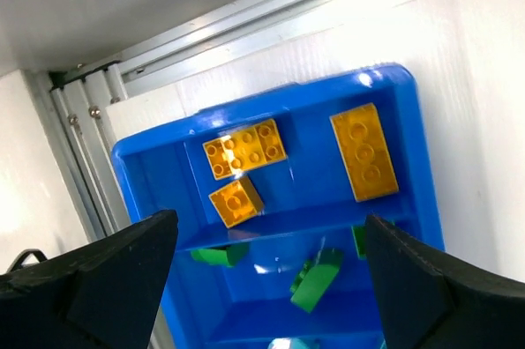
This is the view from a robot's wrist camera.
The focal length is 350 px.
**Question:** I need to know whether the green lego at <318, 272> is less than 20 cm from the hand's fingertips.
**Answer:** Yes

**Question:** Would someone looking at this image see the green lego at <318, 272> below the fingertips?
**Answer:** Yes

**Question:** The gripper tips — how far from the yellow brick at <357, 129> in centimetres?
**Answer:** ~12.6 cm

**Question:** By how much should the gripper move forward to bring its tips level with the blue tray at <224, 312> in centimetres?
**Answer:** ~2.7 cm

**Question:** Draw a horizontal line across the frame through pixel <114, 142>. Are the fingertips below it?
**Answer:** Yes

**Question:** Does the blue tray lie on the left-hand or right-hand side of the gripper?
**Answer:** Left

